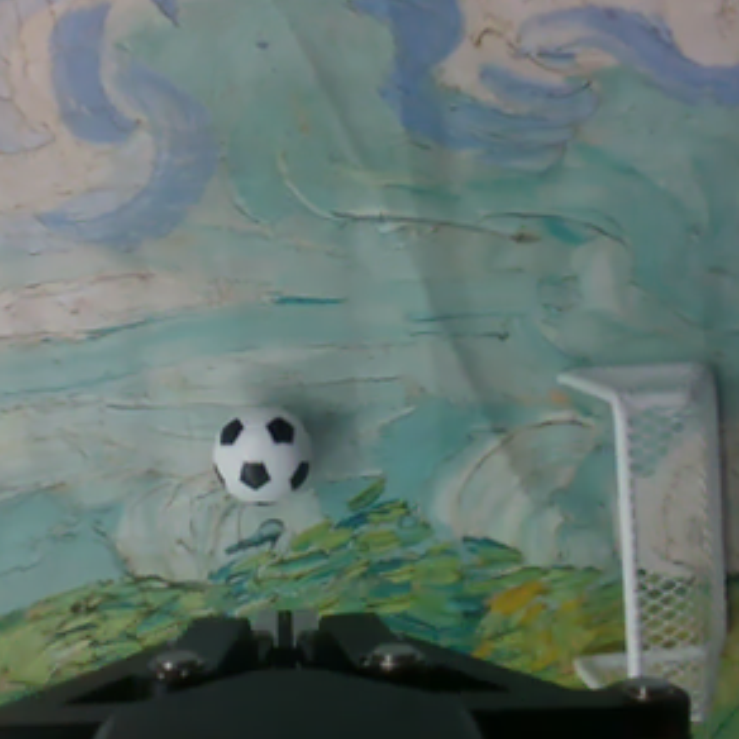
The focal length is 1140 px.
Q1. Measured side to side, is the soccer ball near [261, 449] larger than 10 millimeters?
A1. Yes

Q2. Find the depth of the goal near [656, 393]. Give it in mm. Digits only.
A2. 367

